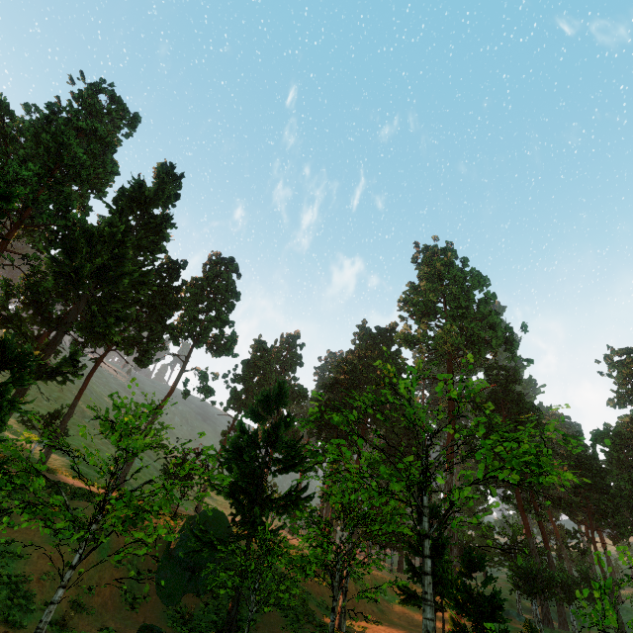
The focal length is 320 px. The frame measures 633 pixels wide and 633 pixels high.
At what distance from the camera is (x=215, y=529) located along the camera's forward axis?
23047mm

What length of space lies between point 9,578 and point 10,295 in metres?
18.7

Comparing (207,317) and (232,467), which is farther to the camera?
(207,317)

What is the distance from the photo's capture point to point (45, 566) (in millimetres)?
15117

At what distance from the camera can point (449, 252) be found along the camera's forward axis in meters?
55.4

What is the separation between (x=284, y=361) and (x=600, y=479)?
167ft

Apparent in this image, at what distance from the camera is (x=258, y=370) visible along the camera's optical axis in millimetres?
46062

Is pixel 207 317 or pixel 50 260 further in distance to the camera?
pixel 207 317

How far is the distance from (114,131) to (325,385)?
43994 mm

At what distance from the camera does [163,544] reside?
21.2m

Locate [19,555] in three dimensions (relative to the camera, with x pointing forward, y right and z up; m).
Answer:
(14.92, -14.01, -11.26)

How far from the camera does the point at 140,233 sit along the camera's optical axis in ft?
104

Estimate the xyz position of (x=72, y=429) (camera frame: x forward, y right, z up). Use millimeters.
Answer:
(43125, -33220, -15431)

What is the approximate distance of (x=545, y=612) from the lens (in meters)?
31.8

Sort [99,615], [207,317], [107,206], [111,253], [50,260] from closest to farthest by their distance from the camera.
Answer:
[99,615] → [50,260] → [111,253] → [107,206] → [207,317]

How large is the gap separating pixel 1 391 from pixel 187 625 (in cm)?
1586

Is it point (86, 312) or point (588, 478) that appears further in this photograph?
point (588, 478)

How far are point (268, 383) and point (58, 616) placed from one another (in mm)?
34255

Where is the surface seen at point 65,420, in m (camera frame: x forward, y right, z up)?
(27.50, -21.79, -9.07)

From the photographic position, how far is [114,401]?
376 inches

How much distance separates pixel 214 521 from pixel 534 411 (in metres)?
40.8

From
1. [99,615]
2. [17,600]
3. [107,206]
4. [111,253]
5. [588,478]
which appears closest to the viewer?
[17,600]

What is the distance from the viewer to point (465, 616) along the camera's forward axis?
1457 cm
